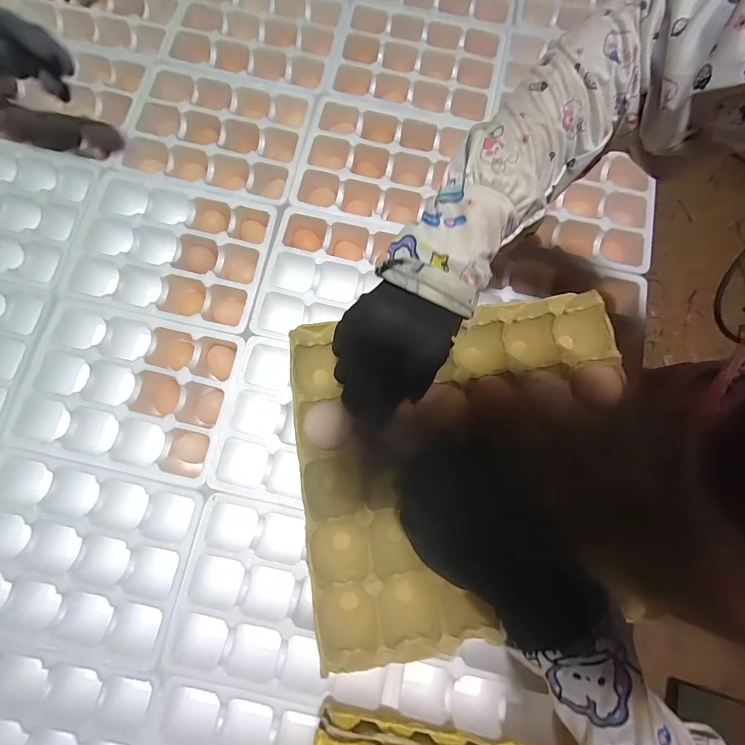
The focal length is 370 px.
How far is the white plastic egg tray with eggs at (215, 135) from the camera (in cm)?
52.2
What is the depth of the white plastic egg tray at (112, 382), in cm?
45.8
